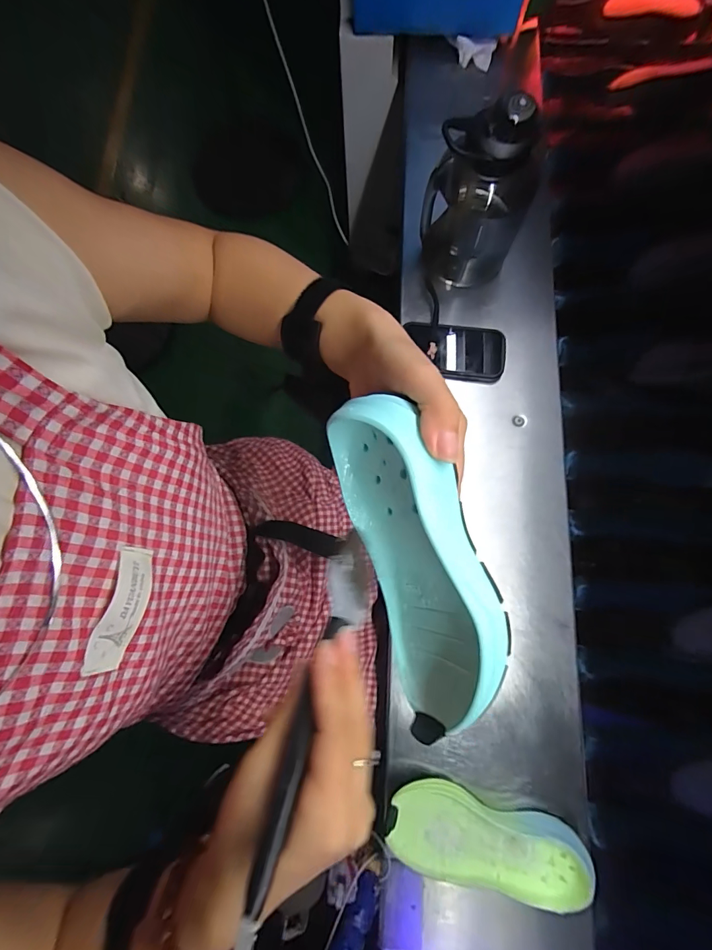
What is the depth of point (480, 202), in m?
0.50
